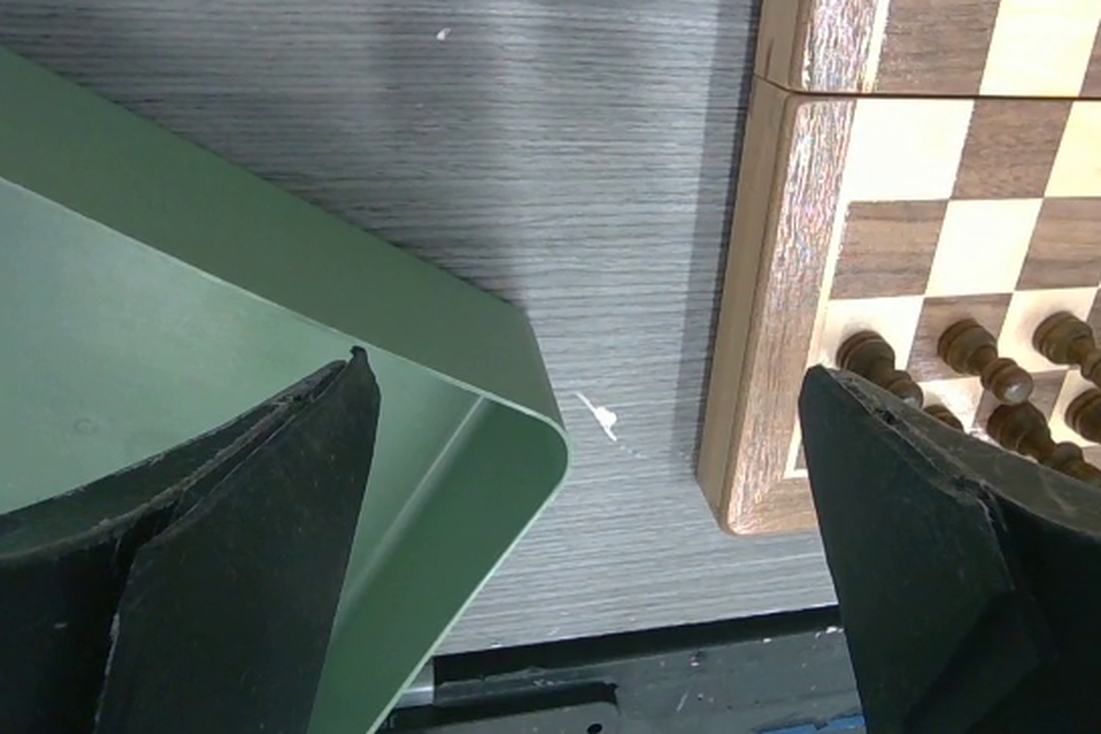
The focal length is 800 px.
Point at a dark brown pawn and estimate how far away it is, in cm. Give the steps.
Location: (968, 348)
Opposite edges: (948, 328), (1021, 401)
Size in pixels = sqrt((1021 - 948)^2 + (401 - 328)^2) = 103 px
Real size ≈ 2.9 cm
Depth = focal length * real size / size in pixels = 800 * 2.9 / 103 = 22.5 cm
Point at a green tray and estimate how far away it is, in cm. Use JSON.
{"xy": [152, 288], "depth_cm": 20.6}
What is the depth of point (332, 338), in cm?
22.3
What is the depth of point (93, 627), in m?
0.07
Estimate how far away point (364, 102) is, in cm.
19.7
